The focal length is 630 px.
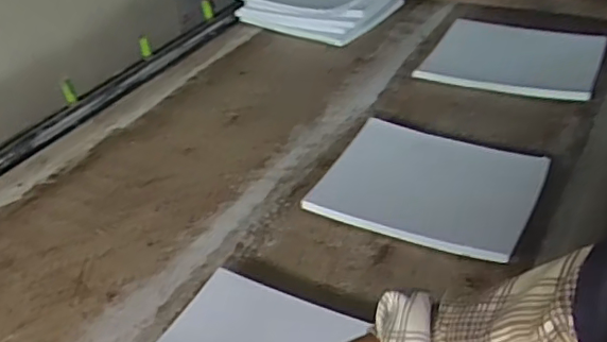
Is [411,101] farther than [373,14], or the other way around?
[373,14]

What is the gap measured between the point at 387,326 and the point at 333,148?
579 mm

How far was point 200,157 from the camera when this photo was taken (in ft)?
3.193

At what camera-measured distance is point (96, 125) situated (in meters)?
1.069

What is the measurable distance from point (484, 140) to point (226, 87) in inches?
18.53

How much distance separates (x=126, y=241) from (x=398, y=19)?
803 millimetres

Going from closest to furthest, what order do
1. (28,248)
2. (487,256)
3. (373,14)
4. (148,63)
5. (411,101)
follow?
(487,256)
(28,248)
(411,101)
(148,63)
(373,14)

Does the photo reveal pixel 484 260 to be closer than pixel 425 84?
Yes

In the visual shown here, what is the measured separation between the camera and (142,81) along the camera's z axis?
3.842 feet

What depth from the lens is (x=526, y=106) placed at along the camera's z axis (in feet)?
3.271

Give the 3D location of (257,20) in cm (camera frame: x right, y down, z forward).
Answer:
(-9.9, -32.2, 134.9)

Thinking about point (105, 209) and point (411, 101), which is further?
point (411, 101)

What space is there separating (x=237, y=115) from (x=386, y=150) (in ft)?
0.995

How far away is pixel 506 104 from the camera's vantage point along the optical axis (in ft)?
3.310

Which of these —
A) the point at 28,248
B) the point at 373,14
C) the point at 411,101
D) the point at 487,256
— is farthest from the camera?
the point at 373,14

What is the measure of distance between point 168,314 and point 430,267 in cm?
30.0

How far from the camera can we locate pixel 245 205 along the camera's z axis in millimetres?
845

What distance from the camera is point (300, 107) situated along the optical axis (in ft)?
3.495

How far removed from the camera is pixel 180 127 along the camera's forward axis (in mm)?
1031

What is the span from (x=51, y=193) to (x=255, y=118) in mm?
336

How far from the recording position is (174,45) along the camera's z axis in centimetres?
127.1

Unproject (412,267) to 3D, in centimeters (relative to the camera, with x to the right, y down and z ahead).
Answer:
(12.5, 11.0, 72.0)

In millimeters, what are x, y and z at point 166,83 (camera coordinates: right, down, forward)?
(-260, -166, 1189)
